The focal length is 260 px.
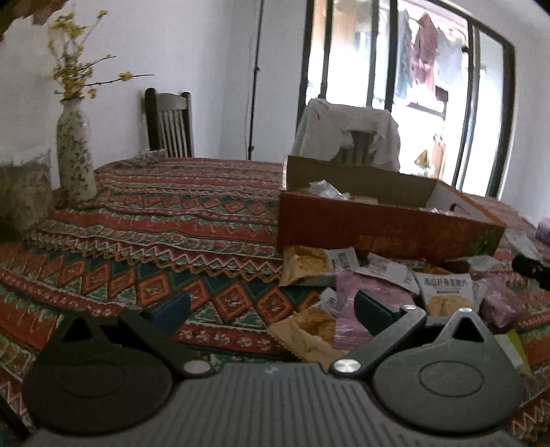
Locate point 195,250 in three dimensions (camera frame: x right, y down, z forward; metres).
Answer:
(-0.088, 0.024, 0.278)

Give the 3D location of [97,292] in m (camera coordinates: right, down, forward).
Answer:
(-0.165, 0.059, 0.194)

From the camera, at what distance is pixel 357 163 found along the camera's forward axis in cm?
122.7

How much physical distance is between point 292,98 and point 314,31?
65.3cm

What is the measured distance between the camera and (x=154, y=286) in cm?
21.5

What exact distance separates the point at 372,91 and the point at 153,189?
6.715 feet

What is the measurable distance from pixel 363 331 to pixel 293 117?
1.953m

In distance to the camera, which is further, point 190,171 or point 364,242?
point 190,171

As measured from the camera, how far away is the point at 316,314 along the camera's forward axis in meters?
0.181

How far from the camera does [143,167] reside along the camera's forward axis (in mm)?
605

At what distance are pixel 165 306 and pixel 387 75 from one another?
7.618ft

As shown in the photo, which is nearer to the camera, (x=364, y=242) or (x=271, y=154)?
(x=364, y=242)

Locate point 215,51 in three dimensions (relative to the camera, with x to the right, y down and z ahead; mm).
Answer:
(-381, -1142, 1341)

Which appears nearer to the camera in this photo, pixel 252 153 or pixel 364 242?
pixel 364 242

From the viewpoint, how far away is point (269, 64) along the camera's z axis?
165.5cm

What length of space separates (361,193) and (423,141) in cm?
378.1

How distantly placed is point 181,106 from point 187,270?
39.79 inches

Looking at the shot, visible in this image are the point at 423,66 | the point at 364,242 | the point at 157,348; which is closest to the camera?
the point at 157,348

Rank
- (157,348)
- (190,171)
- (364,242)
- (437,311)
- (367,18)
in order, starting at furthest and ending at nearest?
(367,18) > (190,171) > (364,242) > (437,311) > (157,348)

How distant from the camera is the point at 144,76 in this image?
690mm

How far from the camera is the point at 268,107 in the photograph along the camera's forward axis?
5.902ft

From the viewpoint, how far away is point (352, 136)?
1.182m

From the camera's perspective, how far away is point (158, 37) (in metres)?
0.693
